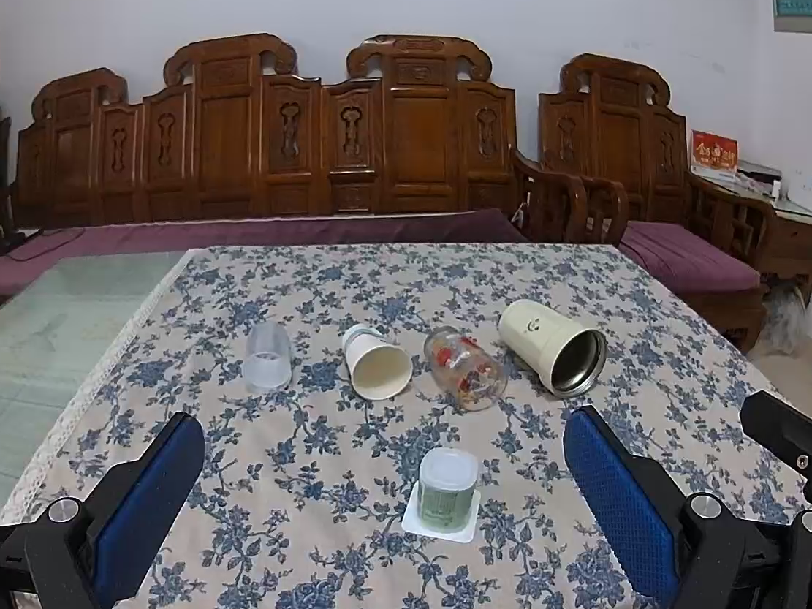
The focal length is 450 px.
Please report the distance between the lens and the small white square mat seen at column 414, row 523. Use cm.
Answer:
35.3 cm
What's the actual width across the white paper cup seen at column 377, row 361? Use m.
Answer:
0.070 m
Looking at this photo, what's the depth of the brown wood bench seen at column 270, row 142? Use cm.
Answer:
152.1 cm
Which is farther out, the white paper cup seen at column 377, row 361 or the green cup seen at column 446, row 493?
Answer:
the white paper cup
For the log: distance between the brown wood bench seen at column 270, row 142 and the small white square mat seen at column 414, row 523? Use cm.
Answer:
144.5 cm
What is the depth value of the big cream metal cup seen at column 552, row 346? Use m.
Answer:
0.480 m
